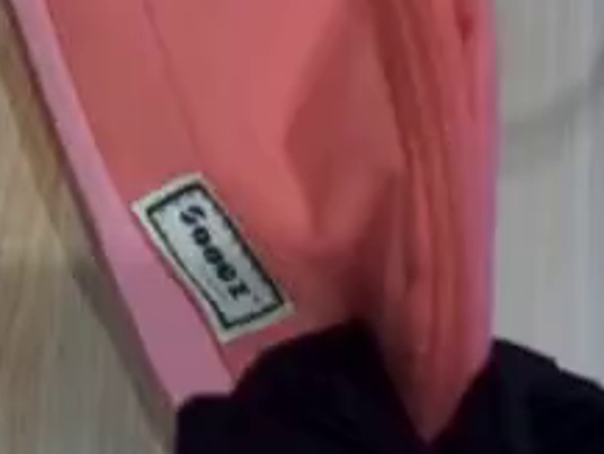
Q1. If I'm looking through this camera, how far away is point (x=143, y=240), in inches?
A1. 8.3 in.

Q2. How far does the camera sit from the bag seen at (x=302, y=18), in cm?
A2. 19.6 cm.

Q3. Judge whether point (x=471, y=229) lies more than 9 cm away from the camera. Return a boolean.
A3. True

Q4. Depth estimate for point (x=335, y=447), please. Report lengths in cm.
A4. 14.8 cm.

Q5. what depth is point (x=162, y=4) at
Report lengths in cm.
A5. 20.2 cm.

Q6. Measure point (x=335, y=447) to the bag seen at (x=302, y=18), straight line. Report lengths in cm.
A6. 8.6 cm.

